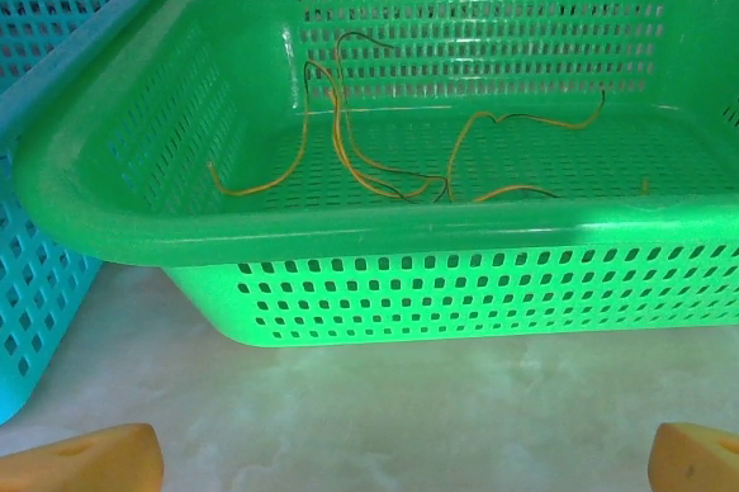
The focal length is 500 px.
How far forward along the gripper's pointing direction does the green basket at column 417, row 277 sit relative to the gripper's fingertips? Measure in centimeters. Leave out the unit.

7.4

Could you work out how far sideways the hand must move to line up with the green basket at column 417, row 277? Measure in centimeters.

0.4 right

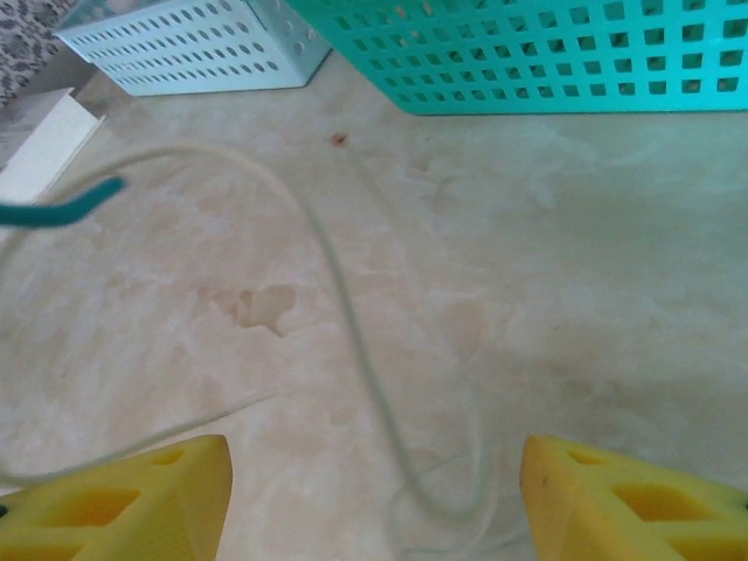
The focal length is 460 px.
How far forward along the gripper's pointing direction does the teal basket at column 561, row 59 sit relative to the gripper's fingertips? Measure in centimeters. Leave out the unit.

12.3

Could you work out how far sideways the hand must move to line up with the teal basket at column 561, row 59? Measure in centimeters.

7.1 right

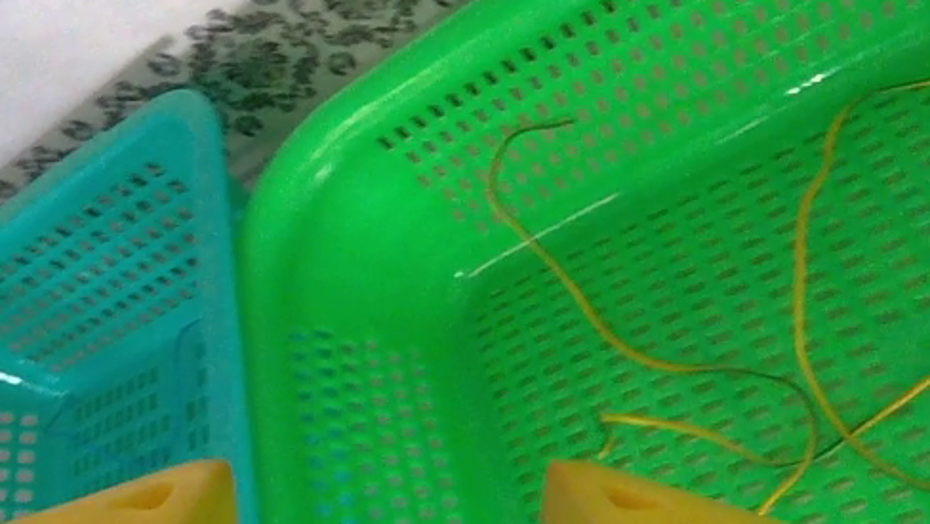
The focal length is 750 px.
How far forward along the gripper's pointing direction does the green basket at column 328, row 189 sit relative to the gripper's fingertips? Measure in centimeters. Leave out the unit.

17.6

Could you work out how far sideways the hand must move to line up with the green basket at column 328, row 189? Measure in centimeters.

2.0 left

